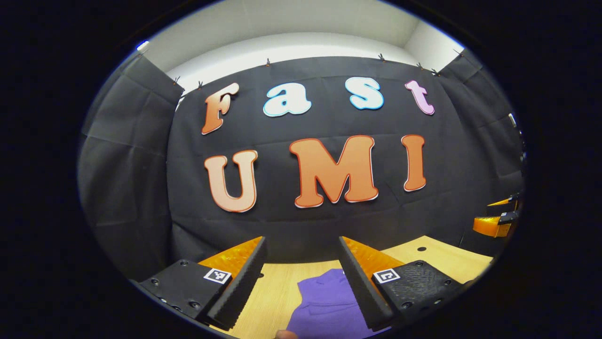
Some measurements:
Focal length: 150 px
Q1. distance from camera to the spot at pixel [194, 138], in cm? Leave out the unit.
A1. 78.9

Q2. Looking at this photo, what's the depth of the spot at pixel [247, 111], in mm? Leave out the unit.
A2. 769

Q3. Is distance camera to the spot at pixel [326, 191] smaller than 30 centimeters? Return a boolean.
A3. false

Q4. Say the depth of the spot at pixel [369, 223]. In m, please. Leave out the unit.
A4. 0.672

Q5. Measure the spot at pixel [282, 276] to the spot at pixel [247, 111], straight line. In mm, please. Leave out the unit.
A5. 1025

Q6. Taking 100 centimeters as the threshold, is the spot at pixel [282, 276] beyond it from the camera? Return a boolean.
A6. false

